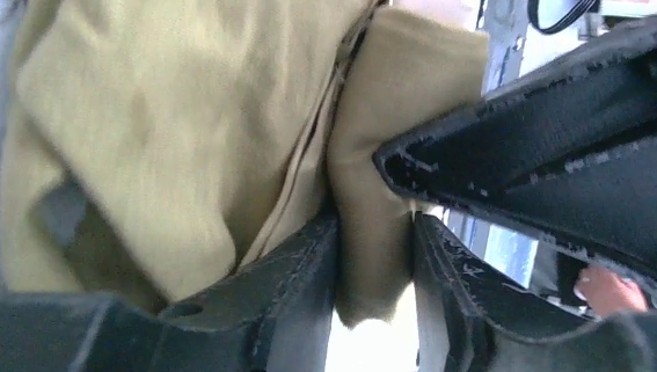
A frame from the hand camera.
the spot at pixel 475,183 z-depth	5.1 inches
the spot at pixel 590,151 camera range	4.6 inches
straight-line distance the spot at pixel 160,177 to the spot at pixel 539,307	2.6 inches
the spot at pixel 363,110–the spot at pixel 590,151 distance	2.3 inches
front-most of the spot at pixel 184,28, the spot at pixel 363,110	the spot at pixel 184,28
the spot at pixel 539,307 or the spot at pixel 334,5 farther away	the spot at pixel 334,5
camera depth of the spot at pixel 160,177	3.5 inches
